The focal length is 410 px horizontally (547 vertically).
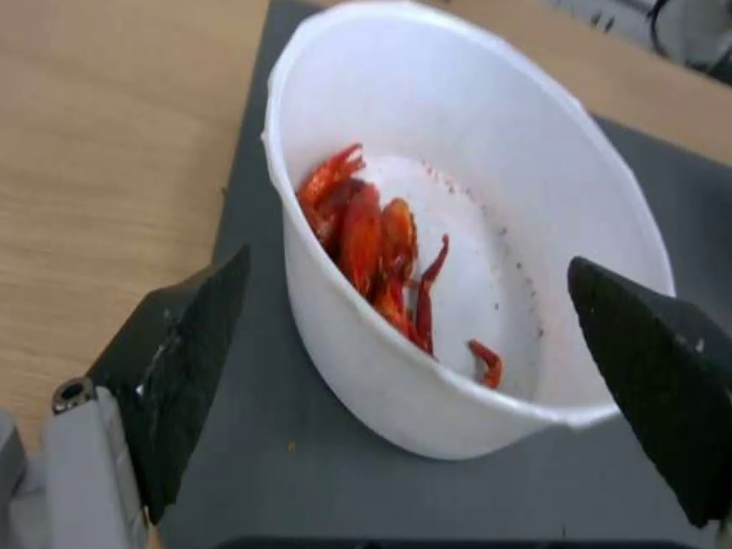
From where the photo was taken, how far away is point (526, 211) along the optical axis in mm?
306

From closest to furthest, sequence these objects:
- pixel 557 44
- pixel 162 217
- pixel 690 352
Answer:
1. pixel 690 352
2. pixel 162 217
3. pixel 557 44

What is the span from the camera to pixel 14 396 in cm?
20.0

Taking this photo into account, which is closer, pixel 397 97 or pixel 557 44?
pixel 397 97

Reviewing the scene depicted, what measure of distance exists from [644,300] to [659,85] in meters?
0.730

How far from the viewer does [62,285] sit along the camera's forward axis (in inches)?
9.10

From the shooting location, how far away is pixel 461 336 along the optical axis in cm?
27.8

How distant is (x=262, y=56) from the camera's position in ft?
1.216

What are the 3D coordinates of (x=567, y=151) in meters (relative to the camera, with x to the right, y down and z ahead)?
(0.141, -0.065, 0.286)

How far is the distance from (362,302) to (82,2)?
35.2cm

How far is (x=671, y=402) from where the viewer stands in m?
0.084

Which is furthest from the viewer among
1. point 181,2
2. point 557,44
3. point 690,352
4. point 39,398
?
point 557,44

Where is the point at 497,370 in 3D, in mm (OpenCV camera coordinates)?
(85, 47, 266)

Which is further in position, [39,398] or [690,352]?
[39,398]

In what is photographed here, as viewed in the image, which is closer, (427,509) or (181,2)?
(427,509)

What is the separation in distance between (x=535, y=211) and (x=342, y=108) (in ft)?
0.495

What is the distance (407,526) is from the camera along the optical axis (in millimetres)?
220

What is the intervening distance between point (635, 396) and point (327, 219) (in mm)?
182

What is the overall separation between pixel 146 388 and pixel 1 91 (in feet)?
1.019

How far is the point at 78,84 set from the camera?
30.4 centimetres

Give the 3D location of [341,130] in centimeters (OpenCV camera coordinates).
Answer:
(-1.7, -7.6, 28.8)

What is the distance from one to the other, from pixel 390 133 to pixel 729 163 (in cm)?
56.8

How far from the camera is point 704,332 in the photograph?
8.5cm
